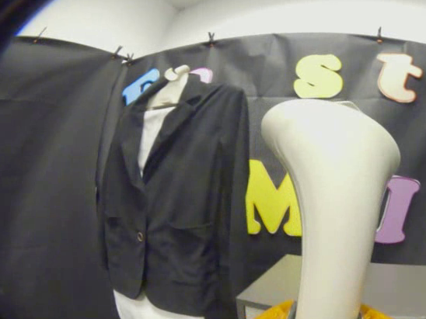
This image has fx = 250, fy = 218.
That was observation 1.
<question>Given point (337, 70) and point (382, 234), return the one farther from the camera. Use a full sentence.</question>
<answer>Ranking point (337, 70) and point (382, 234) by depth, the farther comes out as point (337, 70).</answer>
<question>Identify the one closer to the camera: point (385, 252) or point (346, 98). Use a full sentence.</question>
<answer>Weighing point (385, 252) against point (346, 98) for camera distance, the nearer is point (385, 252).</answer>
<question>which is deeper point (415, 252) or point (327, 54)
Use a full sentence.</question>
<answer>When point (415, 252) and point (327, 54) are compared by camera distance, the farther is point (327, 54).</answer>
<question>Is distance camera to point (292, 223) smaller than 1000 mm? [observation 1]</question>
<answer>Yes</answer>
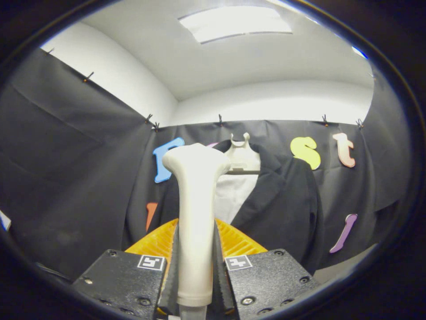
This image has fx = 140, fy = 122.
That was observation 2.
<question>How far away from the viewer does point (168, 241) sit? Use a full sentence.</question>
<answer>Seen from the camera, point (168, 241) lies at a depth of 85 mm.</answer>
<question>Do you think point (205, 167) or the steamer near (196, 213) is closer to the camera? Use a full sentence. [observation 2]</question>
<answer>Between point (205, 167) and the steamer near (196, 213), the one more in the foreground is the steamer near (196, 213).</answer>
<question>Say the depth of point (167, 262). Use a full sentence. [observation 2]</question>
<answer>The distance between the lens and point (167, 262) is 57 mm.</answer>
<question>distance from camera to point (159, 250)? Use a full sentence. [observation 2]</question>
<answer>Measured from the camera, point (159, 250) is 70 mm away.</answer>
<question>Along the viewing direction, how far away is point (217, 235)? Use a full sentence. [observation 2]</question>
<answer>Point (217, 235) sits 97 mm from the camera.</answer>
